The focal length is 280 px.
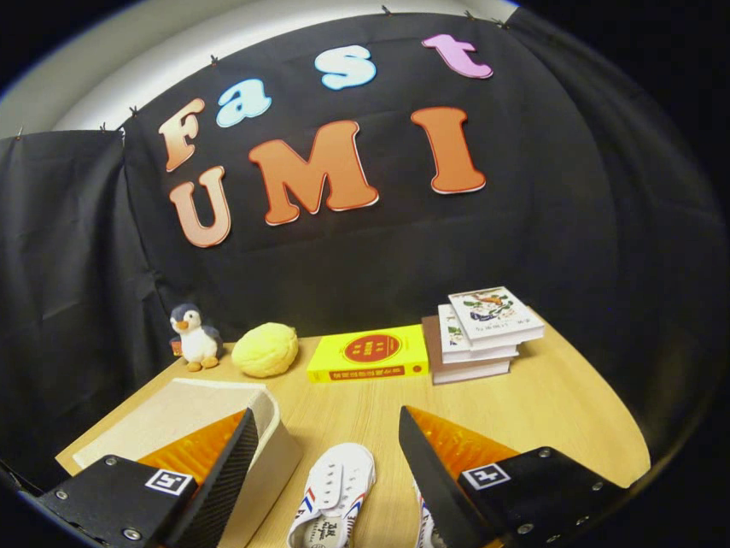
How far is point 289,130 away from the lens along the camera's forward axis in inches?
29.53

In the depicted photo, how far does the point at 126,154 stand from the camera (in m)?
0.844

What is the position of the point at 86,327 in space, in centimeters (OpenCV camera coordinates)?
(-105.8, 20.8, 65.2)

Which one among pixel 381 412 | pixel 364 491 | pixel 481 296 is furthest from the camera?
pixel 481 296

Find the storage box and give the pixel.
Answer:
(195,416)

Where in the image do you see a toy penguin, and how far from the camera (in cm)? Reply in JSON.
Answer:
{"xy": [195, 337], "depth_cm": 67.0}

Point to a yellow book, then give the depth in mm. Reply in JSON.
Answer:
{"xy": [370, 353], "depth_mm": 581}

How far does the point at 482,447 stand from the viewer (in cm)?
8.9

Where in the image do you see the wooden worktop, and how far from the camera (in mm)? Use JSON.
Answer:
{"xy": [538, 398], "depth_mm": 361}

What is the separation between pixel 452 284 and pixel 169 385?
0.757 m

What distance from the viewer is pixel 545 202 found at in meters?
0.693

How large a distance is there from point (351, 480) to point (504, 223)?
785mm

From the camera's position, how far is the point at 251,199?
0.828m

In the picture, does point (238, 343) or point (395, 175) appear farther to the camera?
point (395, 175)

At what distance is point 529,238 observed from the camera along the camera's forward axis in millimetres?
731

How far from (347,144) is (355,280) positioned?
47.1 centimetres

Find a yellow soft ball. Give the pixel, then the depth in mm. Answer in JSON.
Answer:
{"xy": [265, 350], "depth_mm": 580}

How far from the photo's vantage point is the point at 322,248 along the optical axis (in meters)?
0.838

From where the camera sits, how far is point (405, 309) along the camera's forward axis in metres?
0.840

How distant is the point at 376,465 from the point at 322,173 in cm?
81.0

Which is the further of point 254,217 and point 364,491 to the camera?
point 254,217

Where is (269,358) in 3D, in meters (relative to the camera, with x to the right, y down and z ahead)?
(-0.213, 0.218, 0.578)
